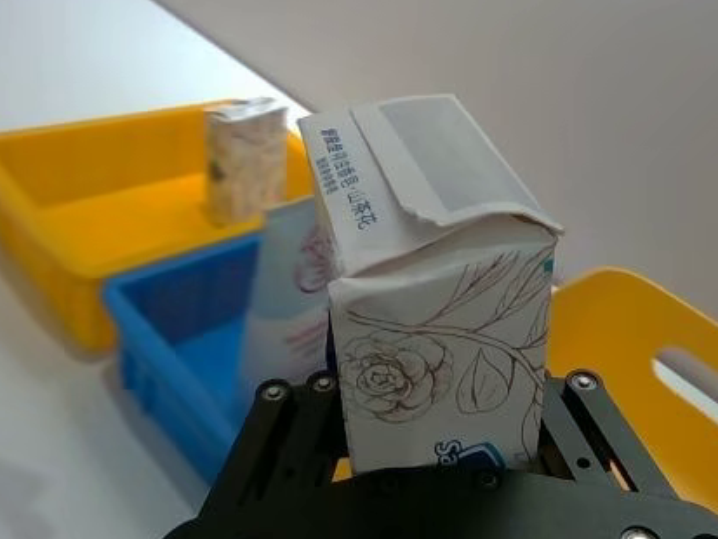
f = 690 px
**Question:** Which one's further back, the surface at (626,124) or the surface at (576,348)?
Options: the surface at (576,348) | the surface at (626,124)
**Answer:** the surface at (626,124)

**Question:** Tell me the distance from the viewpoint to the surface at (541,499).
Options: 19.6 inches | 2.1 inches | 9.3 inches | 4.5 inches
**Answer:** 4.5 inches

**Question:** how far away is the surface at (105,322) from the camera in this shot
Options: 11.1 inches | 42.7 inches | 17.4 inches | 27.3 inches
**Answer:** 17.4 inches

